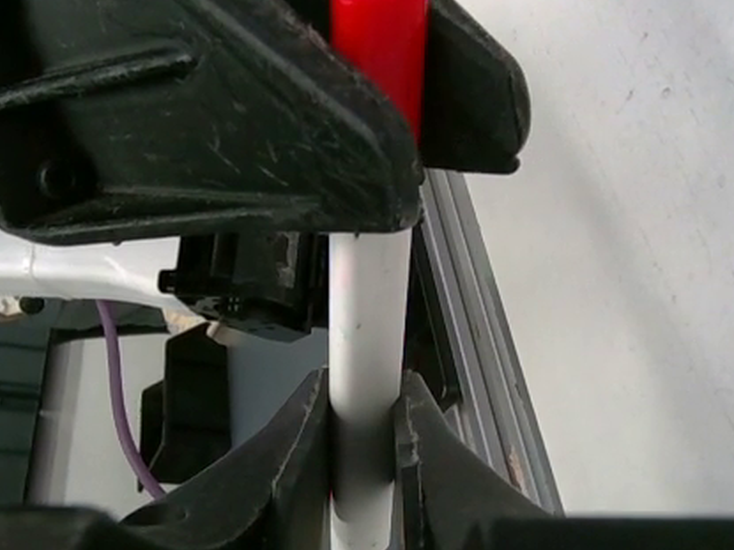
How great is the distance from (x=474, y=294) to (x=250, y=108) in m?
0.32

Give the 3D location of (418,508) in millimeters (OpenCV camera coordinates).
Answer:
(6, 26, 77)

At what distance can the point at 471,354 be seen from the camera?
392 millimetres

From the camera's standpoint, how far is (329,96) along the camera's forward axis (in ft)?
0.27

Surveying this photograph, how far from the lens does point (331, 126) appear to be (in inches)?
3.31

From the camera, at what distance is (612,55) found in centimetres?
32.8

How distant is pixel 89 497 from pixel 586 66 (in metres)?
2.20

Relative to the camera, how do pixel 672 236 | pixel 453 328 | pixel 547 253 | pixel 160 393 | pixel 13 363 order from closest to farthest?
pixel 672 236
pixel 547 253
pixel 453 328
pixel 160 393
pixel 13 363

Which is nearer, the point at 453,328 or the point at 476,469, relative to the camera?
the point at 476,469

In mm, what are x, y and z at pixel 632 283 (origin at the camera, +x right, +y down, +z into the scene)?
(113, 4, 289)

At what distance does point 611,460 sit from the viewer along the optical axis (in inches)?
11.03

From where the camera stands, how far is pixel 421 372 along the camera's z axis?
0.42 m

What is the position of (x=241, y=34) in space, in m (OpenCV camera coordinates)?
(-0.015, -0.029, 0.086)

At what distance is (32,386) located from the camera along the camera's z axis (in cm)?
228.2

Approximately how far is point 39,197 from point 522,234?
282 millimetres

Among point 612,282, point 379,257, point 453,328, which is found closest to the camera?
point 379,257

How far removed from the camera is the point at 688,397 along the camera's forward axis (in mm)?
252

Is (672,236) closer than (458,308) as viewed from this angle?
Yes

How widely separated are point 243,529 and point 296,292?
336 millimetres

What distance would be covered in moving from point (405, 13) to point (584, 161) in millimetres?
267

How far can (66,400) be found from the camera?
2.27 meters

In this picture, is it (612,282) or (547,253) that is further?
(547,253)
